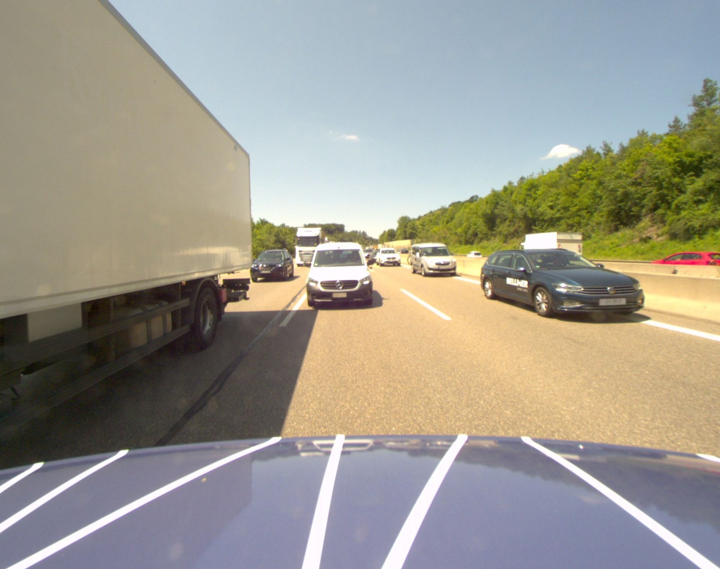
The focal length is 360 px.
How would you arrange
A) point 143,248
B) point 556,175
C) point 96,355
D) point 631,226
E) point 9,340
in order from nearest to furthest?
1. point 9,340
2. point 96,355
3. point 143,248
4. point 631,226
5. point 556,175

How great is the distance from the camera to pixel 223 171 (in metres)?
6.51

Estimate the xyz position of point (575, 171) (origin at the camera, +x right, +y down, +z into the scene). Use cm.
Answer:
(3824, -2030, 6538)

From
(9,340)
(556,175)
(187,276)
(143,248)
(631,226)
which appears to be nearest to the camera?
(9,340)

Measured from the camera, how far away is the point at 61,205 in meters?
2.65

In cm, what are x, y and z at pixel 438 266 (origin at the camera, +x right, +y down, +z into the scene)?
(399, -99, 1913)

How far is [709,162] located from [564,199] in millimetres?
22982

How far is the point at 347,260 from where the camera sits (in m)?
12.1

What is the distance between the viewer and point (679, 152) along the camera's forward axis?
39.0m

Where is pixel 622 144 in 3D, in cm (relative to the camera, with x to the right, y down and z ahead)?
(3605, -1940, 5057)

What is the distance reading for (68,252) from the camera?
8.92 ft

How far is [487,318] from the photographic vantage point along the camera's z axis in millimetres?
8694

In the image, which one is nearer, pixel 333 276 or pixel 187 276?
pixel 187 276

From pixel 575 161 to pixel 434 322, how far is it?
72599 mm

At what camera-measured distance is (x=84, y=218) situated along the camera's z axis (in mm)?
2884

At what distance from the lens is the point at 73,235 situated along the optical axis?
2769 mm

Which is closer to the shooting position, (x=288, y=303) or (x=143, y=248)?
(x=143, y=248)

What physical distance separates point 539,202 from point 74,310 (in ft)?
242

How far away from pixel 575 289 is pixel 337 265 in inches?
262

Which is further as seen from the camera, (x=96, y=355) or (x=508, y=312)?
(x=508, y=312)

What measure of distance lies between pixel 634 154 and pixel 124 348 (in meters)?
60.4

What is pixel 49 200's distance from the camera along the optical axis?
2.52 m

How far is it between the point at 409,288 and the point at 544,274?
21.8 ft
